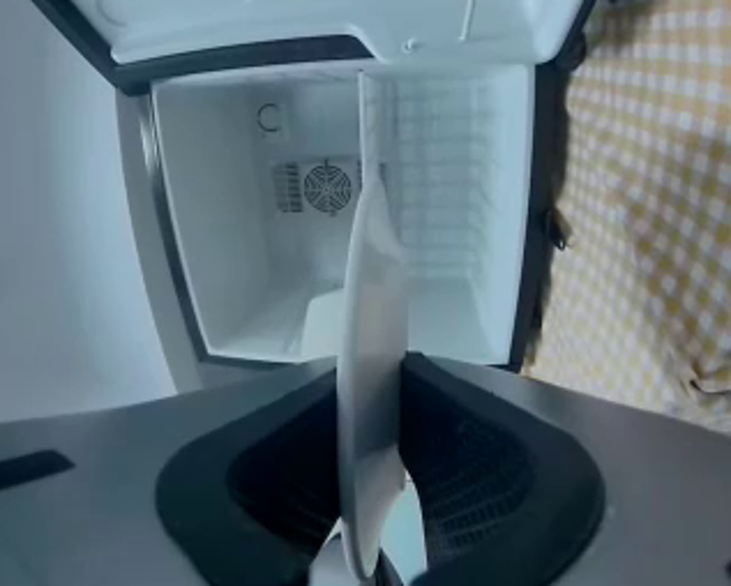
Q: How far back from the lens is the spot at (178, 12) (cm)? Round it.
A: 20 centimetres
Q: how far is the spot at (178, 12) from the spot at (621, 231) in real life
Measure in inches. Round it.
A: 16 inches
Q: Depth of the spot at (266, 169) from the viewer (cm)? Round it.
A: 55 centimetres
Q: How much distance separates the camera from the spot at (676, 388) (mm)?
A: 194 millimetres
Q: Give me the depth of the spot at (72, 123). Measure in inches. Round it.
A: 50 inches
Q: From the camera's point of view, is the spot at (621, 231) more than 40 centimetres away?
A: no
